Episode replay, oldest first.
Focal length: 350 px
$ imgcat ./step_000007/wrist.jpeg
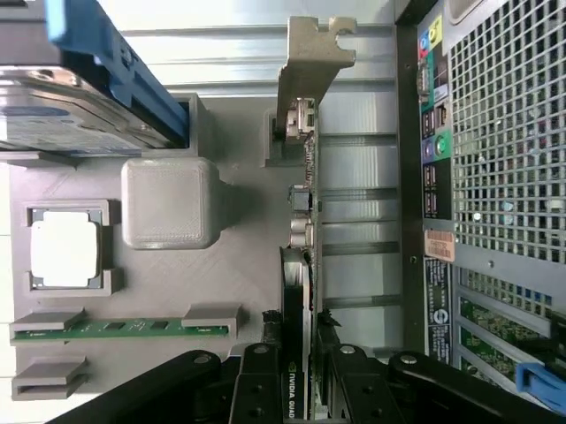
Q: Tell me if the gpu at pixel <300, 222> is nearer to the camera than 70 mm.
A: no
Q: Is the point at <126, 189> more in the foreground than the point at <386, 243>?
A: yes
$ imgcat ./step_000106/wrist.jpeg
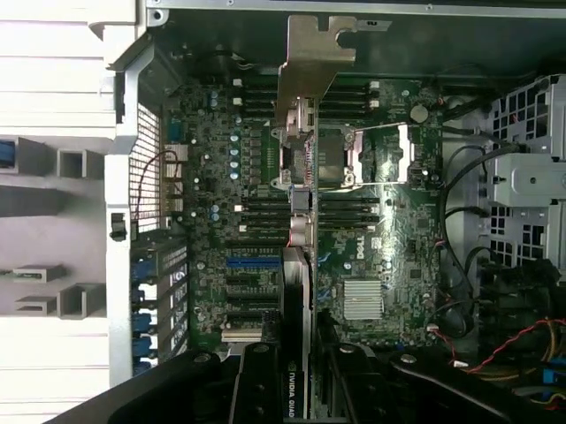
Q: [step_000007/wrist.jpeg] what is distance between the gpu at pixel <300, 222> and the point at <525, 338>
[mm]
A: roughly 112 mm
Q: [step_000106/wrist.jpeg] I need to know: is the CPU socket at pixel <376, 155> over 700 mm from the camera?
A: no
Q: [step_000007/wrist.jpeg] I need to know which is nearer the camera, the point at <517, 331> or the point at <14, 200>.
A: the point at <517, 331>
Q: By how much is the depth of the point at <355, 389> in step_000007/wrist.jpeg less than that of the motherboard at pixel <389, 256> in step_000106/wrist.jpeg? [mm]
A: 309 mm
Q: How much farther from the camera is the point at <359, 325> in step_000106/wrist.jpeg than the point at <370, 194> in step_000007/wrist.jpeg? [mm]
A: 139 mm
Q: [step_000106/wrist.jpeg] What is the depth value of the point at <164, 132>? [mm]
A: roughly 357 mm
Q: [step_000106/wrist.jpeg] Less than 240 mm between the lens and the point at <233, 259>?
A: no
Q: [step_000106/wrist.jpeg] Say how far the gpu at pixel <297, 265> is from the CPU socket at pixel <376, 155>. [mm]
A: roughly 282 mm
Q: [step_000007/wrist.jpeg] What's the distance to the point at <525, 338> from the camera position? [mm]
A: roughly 152 mm
